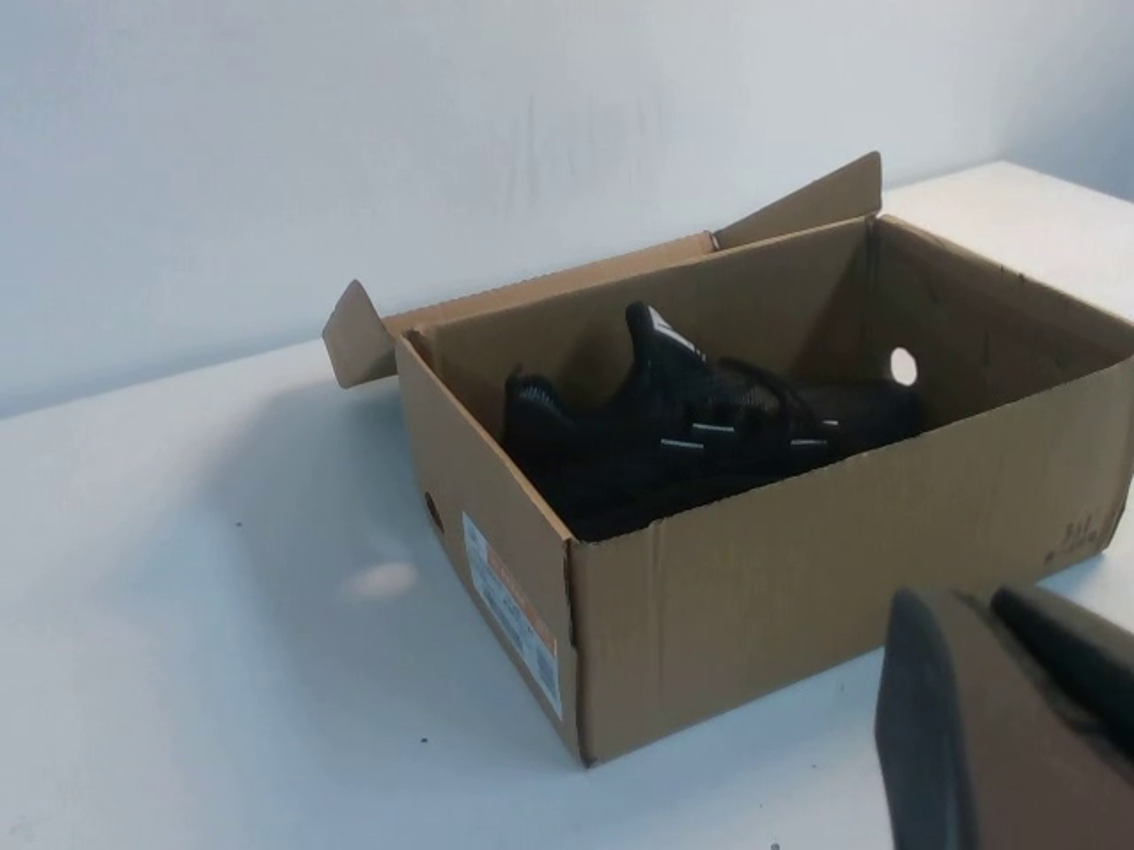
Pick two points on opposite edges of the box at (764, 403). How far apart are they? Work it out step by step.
True size: about 34.2 cm
Endpoints: (440, 539), (1045, 286)
Size in the image = sqrt((1045 - 440)^2 + (539 - 286)^2) = 656 px
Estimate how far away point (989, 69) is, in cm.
102.5
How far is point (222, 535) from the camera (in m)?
0.640
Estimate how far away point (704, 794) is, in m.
0.457
